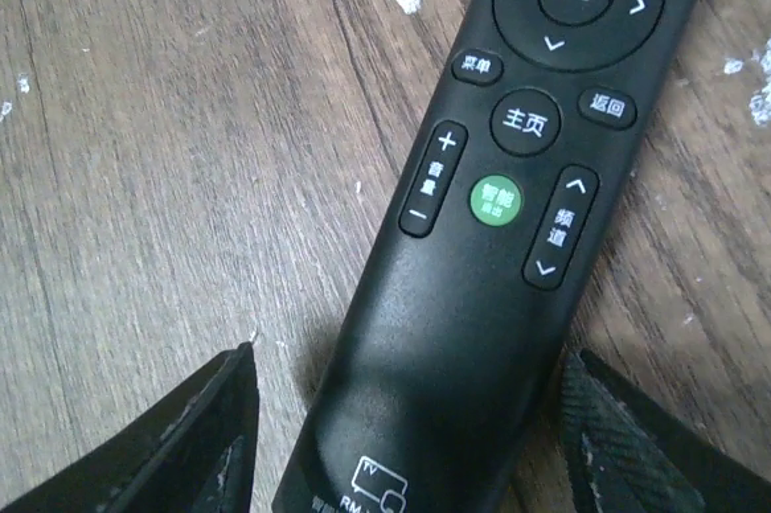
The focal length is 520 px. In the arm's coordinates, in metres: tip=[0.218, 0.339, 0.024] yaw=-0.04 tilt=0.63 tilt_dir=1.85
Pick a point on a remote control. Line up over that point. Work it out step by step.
Remote control: pixel (439, 370)
Spot straight below the gripper: (429, 381)
Gap right in the image ≈ 0.003 m
Gap up in the image ≈ 0.003 m
Image right, in the arm's axes = (cos(yaw), sin(yaw)) = (cos(-0.04), sin(-0.04)) = (0.999, -0.040)
Image up, in the arm's axes = (-sin(yaw), cos(yaw)) = (0.040, 0.999)
Move = gap right × image right + gap up × image up = 0.003 × (0.999, -0.040) + 0.003 × (0.040, 0.999) = (0.003, 0.003) m
Goal = tip + move = (0.218, 0.339) + (0.003, 0.003) = (0.221, 0.342) m
Length of the move = √(0.003² + 0.003²) = 0.004 m
Lined up to begin with (within 0.02 m)? 0.004 < 0.02, so yes
